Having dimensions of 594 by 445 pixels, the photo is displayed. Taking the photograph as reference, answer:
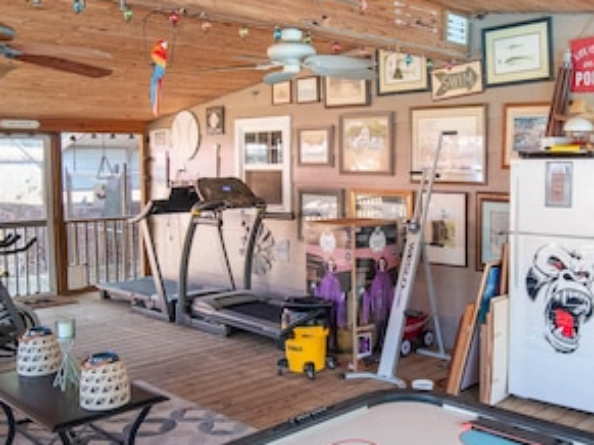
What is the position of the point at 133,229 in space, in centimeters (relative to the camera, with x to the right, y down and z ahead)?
(-206, 9, 949)

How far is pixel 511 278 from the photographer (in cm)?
451

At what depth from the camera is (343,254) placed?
18.1 ft

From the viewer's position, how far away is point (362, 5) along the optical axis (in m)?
4.43

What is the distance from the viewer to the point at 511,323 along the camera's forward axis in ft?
14.7

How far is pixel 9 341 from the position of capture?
561cm

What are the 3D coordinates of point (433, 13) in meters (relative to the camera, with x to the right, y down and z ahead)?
(1.02, -1.55, 5.07)

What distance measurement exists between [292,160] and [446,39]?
8.29ft

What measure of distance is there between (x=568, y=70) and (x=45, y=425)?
3910 mm

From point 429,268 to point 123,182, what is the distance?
4.86 meters

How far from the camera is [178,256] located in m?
8.71

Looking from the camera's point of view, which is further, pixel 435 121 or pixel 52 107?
pixel 52 107

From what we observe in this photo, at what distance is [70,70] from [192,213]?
293 cm

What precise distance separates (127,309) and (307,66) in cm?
463

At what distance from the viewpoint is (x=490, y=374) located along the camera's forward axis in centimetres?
439

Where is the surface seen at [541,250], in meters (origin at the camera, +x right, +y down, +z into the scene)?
(1.57, 0.18, 4.29)

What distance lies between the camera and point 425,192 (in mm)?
5316

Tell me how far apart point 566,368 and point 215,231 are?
495cm

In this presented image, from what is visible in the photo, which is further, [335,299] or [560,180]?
[335,299]

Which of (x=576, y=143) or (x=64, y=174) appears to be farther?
(x=64, y=174)

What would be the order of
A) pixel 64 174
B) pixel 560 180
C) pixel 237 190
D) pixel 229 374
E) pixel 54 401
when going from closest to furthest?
pixel 54 401 → pixel 560 180 → pixel 229 374 → pixel 237 190 → pixel 64 174

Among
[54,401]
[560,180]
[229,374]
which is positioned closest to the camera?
[54,401]

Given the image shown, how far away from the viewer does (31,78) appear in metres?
6.98
